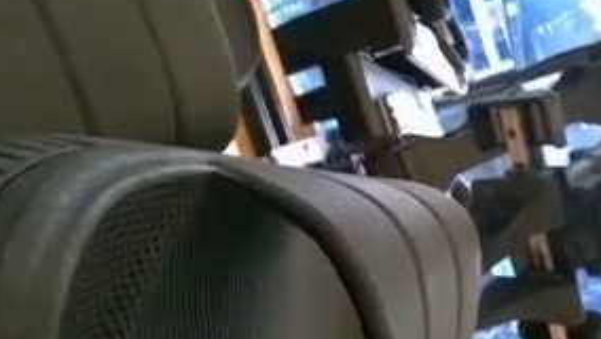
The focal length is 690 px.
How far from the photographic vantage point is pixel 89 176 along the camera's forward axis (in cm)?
8.8

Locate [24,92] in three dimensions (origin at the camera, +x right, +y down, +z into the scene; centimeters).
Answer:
(-4.7, -1.3, 13.0)

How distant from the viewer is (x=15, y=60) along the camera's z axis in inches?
5.12

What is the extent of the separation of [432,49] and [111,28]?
3.149 feet

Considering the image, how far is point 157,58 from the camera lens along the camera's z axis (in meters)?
0.151

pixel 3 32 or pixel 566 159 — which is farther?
pixel 566 159

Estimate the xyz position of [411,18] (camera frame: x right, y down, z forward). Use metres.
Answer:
(0.164, -0.218, 1.014)

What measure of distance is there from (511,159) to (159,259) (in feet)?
1.108

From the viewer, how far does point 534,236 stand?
1.314 ft

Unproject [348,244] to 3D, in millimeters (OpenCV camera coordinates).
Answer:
(7, 11, 102)

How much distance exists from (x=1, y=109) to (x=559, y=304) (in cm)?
34.7

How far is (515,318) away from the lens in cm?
39.0

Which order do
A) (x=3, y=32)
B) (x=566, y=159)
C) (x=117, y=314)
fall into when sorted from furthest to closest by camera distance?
(x=566, y=159)
(x=3, y=32)
(x=117, y=314)

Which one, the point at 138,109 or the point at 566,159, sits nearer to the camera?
the point at 138,109

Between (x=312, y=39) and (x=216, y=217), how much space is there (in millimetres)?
949

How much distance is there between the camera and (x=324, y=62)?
1.026 m

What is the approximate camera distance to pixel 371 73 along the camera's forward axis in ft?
3.341

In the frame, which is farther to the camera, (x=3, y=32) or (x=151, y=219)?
(x=3, y=32)

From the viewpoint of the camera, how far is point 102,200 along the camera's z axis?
8.6cm

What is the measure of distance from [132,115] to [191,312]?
5.4 cm

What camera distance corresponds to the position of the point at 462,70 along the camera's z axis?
3.786ft

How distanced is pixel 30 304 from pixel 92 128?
0.067m

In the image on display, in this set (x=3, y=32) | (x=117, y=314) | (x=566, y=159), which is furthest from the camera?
(x=566, y=159)
